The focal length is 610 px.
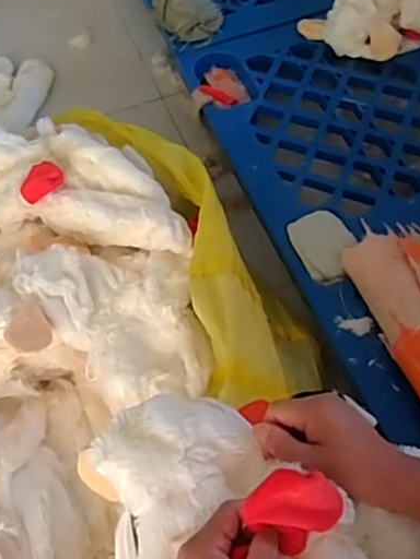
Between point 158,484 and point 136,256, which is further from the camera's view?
point 136,256

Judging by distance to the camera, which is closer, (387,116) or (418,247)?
(418,247)

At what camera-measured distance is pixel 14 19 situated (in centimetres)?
170.8

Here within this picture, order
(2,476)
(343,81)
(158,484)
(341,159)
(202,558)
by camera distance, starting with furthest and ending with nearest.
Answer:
(343,81) > (341,159) > (2,476) > (158,484) > (202,558)

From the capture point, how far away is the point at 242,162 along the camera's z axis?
1186 millimetres

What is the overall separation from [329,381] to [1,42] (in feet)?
4.259

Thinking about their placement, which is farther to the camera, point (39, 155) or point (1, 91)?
point (1, 91)

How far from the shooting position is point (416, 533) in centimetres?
53.8

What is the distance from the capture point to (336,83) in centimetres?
129.7

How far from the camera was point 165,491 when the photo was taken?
534 millimetres

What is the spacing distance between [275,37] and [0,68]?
709 mm

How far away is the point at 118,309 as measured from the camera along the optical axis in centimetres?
98.3

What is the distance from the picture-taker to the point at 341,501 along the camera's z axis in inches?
19.99

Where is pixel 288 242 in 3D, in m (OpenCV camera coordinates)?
(0.137, -0.067, 1.079)

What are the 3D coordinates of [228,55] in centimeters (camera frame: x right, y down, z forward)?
(4.1, -51.1, 133.9)

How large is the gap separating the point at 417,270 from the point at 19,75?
1095 mm

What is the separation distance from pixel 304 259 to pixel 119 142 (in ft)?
1.293

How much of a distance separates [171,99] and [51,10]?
0.538 meters

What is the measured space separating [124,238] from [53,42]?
35.51 inches

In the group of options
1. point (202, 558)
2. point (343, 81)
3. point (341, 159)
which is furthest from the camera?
point (343, 81)

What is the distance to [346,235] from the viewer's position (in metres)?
1.066

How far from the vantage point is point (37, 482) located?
0.874 meters

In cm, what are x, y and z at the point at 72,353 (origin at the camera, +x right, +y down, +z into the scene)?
(-21.9, 11.3, 100.6)
